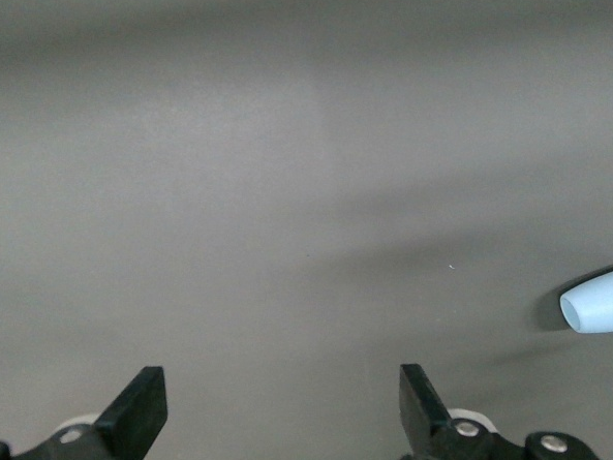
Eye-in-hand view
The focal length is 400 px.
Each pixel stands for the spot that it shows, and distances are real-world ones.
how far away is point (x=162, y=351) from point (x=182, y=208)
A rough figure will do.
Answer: approximately 8 in
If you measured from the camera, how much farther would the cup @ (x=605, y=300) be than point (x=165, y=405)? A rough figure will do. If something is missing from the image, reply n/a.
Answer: approximately 13 in
